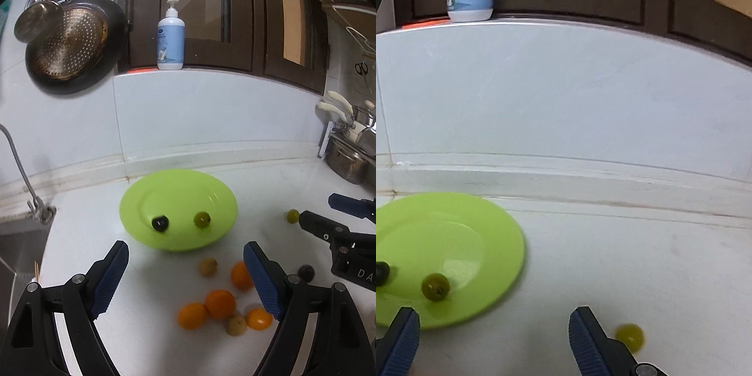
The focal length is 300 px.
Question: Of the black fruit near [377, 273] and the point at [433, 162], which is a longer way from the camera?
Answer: point at [433, 162]

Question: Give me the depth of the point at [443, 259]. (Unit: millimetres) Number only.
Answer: 304

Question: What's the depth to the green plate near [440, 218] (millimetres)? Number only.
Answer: 361

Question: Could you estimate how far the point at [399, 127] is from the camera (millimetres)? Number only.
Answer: 377

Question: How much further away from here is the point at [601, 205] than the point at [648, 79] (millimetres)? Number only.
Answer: 70

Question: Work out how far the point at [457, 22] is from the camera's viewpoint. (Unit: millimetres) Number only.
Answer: 329

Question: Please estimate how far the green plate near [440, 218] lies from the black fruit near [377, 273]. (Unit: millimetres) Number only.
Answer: 125

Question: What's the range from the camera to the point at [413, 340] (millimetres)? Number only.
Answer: 90

